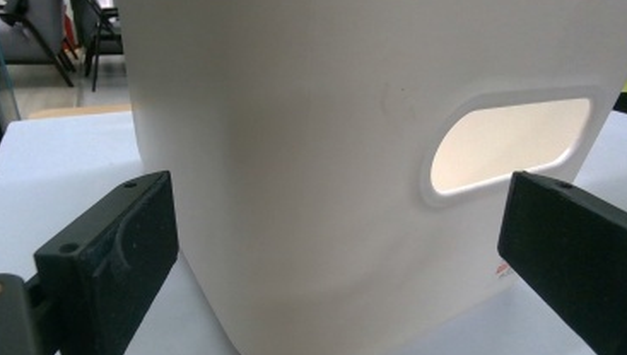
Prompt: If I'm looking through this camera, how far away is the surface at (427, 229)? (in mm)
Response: 139 mm

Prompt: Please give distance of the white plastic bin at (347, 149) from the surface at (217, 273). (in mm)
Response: 82 mm

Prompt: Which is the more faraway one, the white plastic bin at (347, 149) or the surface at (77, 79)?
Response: the surface at (77, 79)

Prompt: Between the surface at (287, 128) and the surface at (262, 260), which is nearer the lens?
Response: the surface at (287, 128)

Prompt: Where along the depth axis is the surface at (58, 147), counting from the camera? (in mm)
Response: 336 mm

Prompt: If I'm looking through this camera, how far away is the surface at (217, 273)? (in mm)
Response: 149 mm

